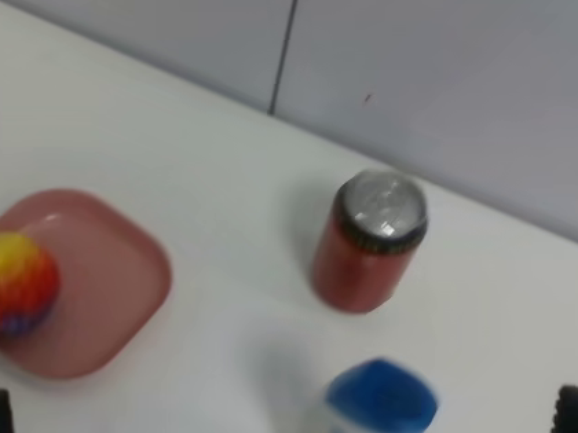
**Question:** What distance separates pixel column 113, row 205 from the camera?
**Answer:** approximately 0.626 m

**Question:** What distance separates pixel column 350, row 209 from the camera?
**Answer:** approximately 0.540 m

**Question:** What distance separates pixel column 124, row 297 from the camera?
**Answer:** approximately 0.591 m

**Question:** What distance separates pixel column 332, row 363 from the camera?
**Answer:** approximately 0.595 m

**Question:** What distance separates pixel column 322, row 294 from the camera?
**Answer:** approximately 0.612 m

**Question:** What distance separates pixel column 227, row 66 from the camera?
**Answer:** approximately 0.680 m

